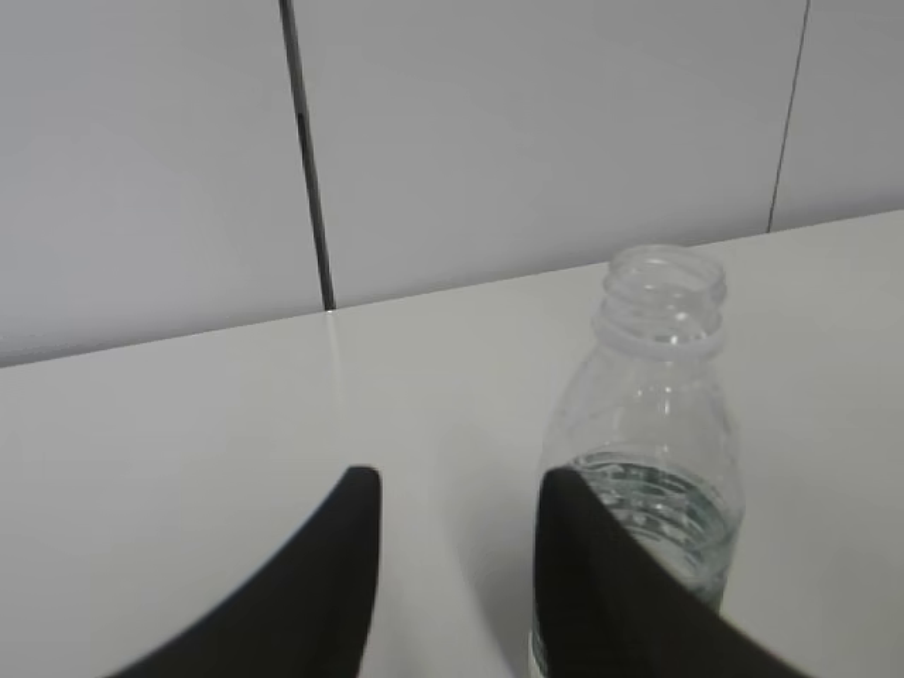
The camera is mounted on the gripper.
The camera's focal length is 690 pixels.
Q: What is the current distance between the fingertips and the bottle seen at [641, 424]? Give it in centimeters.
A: 8.2cm
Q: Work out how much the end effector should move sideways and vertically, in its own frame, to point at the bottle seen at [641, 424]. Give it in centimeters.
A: 4.8cm right / 2.1cm down
